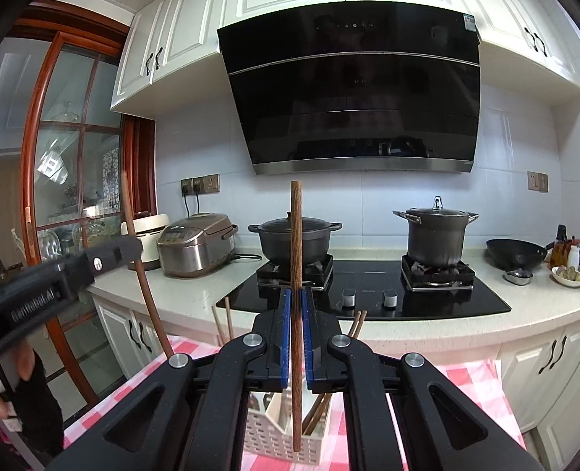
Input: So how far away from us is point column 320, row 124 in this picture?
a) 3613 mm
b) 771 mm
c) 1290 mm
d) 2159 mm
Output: b
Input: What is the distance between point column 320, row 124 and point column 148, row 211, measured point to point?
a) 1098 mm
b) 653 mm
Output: a
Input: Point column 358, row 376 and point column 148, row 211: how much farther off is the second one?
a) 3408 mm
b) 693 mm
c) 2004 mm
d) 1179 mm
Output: d
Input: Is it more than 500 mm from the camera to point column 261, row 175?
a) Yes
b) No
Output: a
